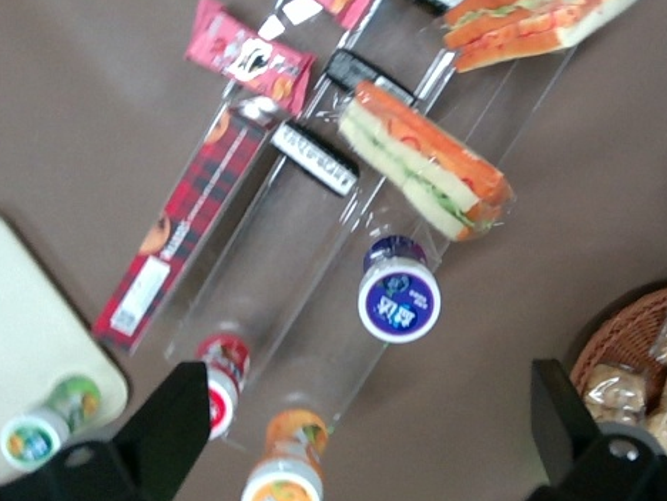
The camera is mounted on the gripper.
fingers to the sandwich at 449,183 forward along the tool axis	19.9 centimetres.
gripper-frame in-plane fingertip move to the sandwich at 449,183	Right by 3.4 centimetres, up by 2.4 centimetres.
